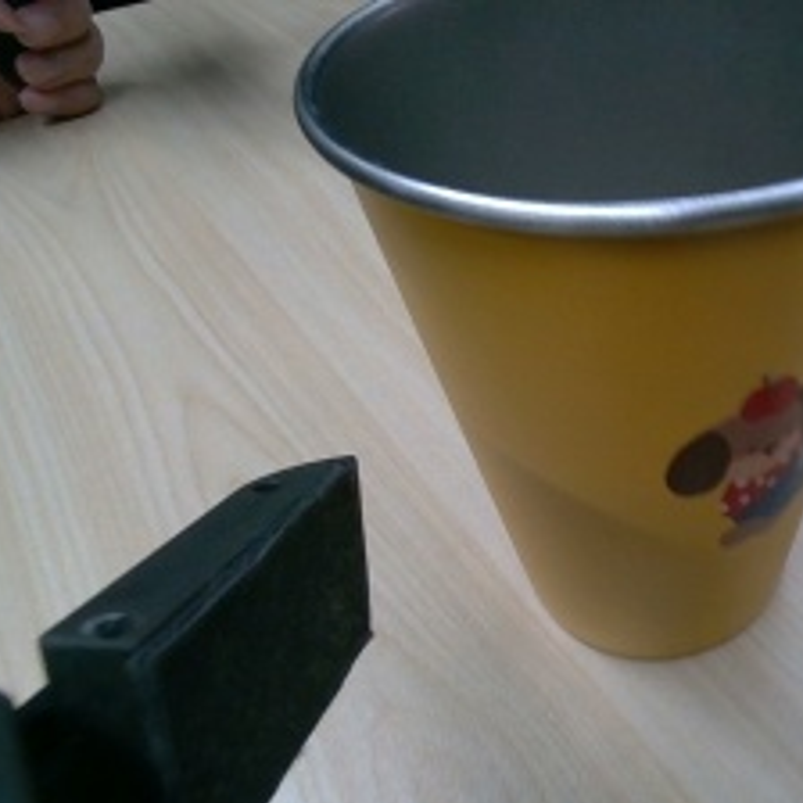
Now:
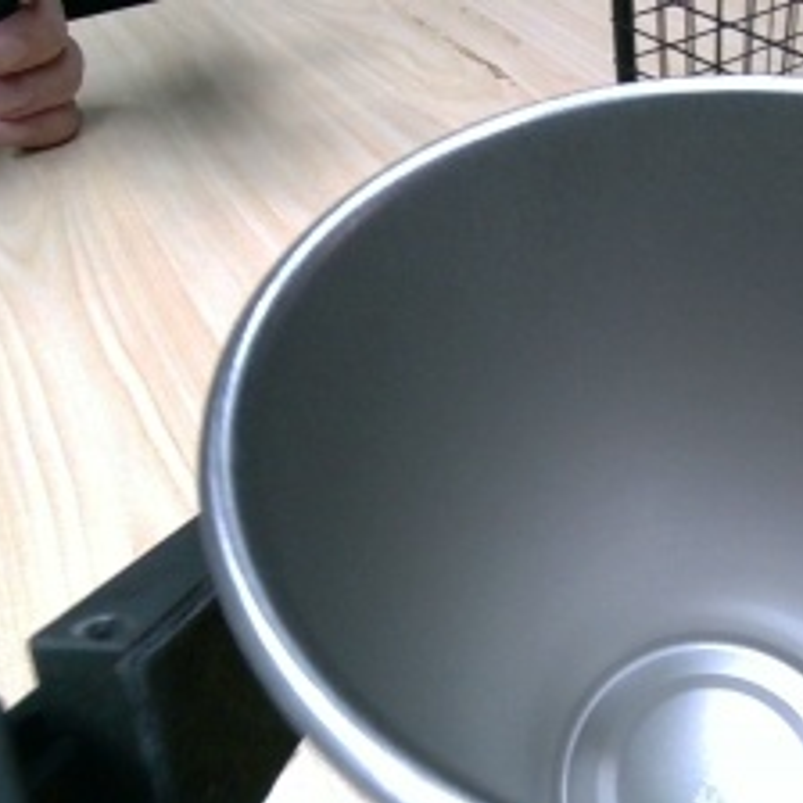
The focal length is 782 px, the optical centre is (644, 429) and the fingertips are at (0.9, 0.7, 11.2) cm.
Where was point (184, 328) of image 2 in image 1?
[210, 246]
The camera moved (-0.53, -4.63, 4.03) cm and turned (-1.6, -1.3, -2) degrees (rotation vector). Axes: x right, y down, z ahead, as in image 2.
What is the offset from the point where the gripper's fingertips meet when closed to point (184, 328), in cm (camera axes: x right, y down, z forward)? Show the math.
In image 1: (210, 246)
Lens distortion: small
Without the rotation = (210, 246) rotated by (1.6, 1.3, 2) degrees = (237, 210)
Shift in y = 210 - 328 = -118 px
Pixels from centre = 210 - 429 = -219 px
Depth = (focal length * move down - pixels from centre * move ahead) / shift = (782 * (-4.63) - (-219) * 4.03) / (-118) = (-3620.66 - (-882.57)) / (-118) = -2738.09 / (-118) = 23.2 cm
Right of the camera ~ -13.8 cm
Down from the camera ~ -3.0 cm
Offset = (right, down, depth) - fingertips = (-13.8, -3.0, 23.2) - (0.9, 0.7, 11.2) = (-14.7, -3.7, 12.0) cm
If I closed now, would that point be between the fingertips? no
